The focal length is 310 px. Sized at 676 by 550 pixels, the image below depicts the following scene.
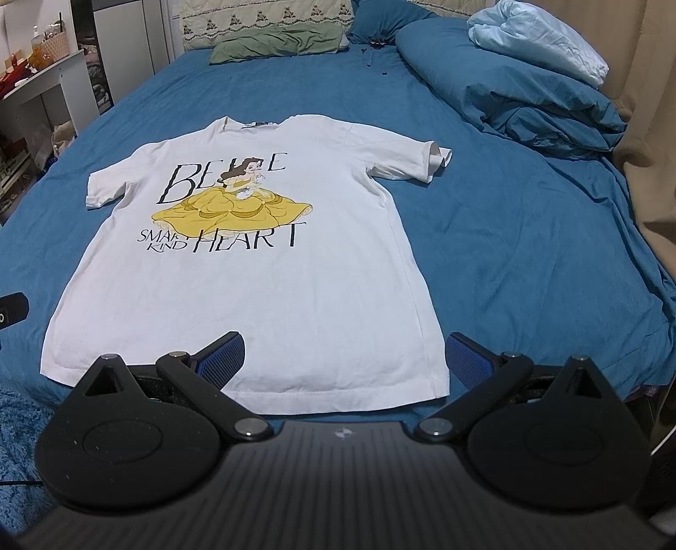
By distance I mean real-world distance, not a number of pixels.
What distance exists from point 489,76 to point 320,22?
1.231 meters

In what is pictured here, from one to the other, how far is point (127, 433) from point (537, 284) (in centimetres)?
41.9

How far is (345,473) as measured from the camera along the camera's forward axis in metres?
0.045

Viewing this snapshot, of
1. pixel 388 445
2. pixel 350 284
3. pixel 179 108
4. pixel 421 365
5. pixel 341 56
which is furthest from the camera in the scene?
pixel 341 56

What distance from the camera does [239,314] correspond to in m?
0.310

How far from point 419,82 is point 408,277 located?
830 mm

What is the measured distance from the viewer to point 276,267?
35.3cm

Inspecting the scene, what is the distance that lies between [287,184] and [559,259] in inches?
16.55

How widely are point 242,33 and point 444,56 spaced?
4.016 ft

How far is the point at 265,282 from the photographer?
1.109 feet

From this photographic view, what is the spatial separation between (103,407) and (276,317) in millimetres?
258

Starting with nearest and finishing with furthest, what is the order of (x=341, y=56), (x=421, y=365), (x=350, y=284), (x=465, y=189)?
1. (x=421, y=365)
2. (x=350, y=284)
3. (x=465, y=189)
4. (x=341, y=56)

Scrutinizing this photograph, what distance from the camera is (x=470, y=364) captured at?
0.340ft

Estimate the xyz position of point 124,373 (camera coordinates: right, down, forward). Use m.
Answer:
(-0.060, 0.029, 0.068)

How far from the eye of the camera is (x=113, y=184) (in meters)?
0.484

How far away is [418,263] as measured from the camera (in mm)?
359

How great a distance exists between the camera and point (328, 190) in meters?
0.452

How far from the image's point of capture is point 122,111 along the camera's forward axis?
80.7cm

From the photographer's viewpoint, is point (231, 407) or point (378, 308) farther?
point (378, 308)

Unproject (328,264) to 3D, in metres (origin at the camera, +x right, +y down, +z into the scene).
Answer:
(-0.016, -0.003, 0.356)

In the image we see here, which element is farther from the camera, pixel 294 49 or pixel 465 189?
pixel 294 49

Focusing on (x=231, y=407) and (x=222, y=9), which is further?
(x=222, y=9)

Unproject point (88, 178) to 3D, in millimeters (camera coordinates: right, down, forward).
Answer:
(-579, -202, 524)
